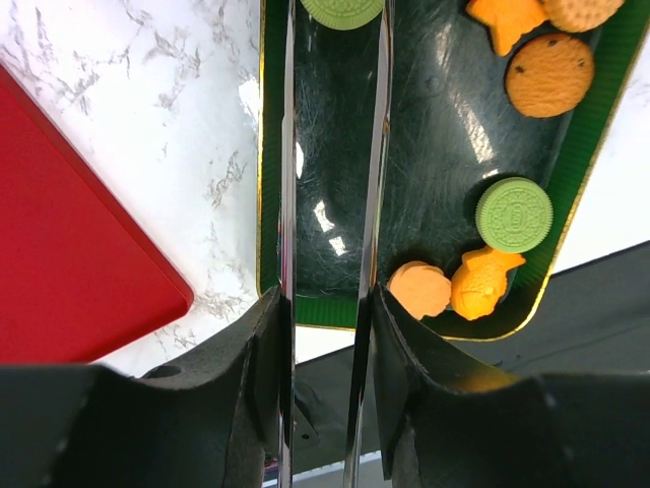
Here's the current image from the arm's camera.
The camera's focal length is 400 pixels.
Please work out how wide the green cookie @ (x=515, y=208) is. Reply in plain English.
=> It measures about 4.4 centimetres.
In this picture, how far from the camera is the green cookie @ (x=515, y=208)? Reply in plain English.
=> Around 23.3 centimetres.
